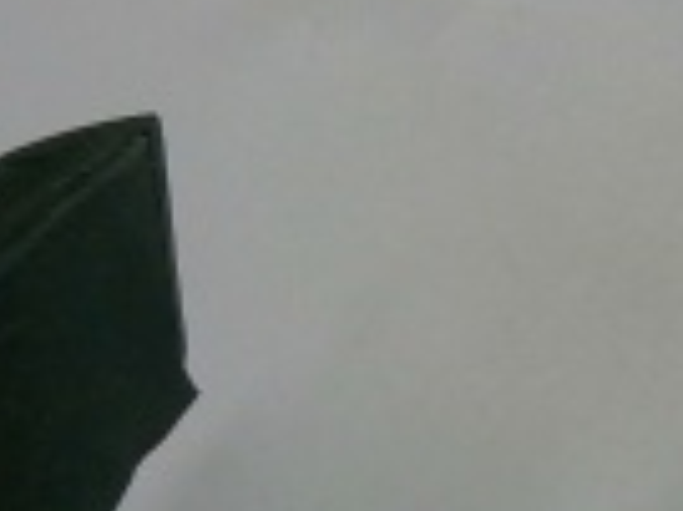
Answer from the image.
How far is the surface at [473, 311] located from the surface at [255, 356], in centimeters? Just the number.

4.8

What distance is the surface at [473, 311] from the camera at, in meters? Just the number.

0.254

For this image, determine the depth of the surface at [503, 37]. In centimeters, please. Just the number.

32.0

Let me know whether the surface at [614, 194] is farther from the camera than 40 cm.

Nope.

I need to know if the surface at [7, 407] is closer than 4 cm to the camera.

Nope.

